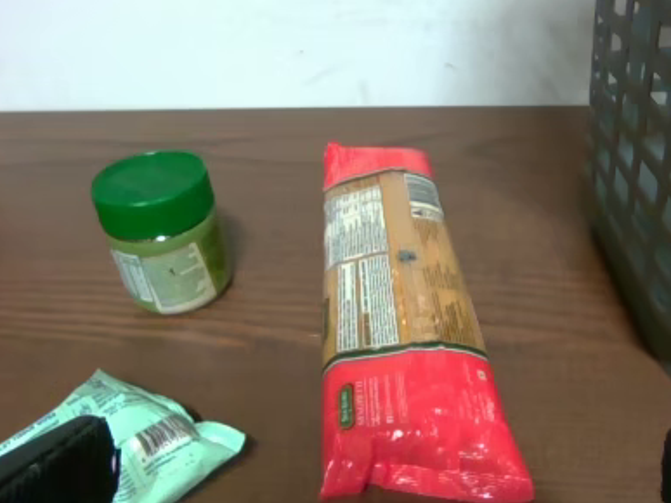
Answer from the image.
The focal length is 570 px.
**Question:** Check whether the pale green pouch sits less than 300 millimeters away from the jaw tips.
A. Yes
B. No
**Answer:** A

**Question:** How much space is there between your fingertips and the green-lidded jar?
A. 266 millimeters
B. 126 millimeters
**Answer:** A

